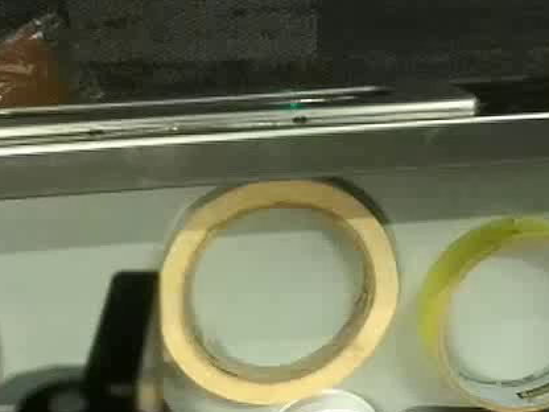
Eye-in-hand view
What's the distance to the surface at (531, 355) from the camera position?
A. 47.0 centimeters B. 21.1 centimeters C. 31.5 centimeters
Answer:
A. 47.0 centimeters
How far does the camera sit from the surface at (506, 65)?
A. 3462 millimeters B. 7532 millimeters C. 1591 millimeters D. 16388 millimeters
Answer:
C. 1591 millimeters
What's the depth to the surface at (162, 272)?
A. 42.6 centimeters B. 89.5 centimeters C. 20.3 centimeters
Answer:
A. 42.6 centimeters
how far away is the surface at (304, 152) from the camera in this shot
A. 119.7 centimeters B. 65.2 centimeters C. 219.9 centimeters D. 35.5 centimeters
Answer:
D. 35.5 centimeters
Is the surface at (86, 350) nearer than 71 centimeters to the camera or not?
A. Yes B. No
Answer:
A. Yes
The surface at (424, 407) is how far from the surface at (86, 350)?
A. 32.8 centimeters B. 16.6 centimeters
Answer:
B. 16.6 centimeters
